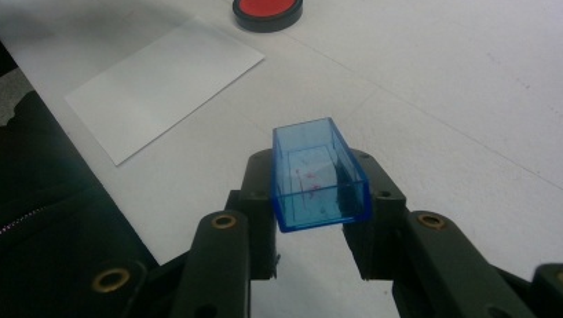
depth from camera for the paper at [161, 77]
Use a full sentence. Answer: The distance from the camera to the paper at [161, 77] comes out to 0.26 m.
In this picture, how far from the camera is the spot at [220, 44]? Use a full sentence. Answer: From the look of it, the spot at [220, 44] is 0.28 m from the camera.
I want to know how far the spot at [292, 247] is from the camera. Use a full sentence. Answer: The camera is separated from the spot at [292, 247] by 0.18 m.
